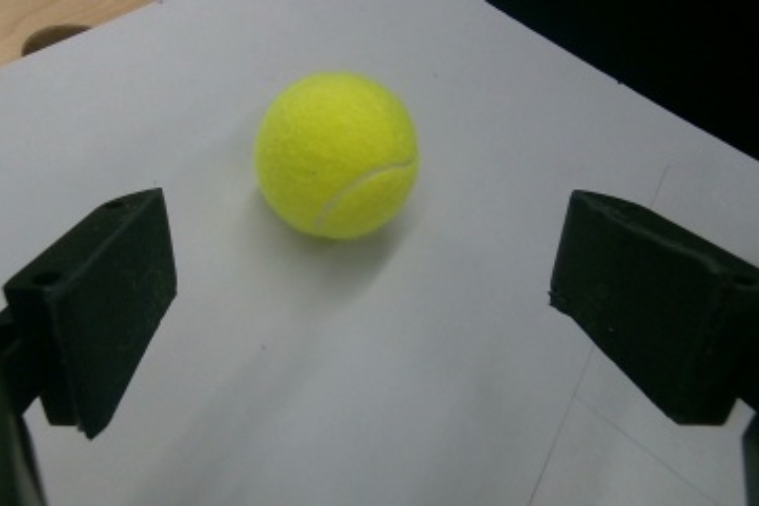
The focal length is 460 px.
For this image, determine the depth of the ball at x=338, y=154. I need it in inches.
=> about 6.3in
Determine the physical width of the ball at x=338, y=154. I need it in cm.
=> about 6.2cm
